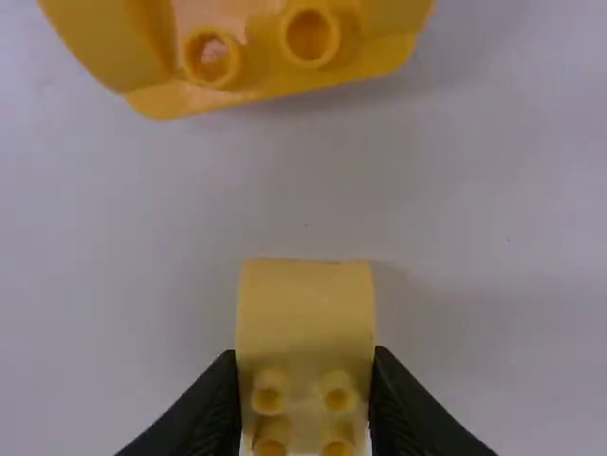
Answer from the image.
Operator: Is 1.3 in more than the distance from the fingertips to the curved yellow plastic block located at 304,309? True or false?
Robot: True
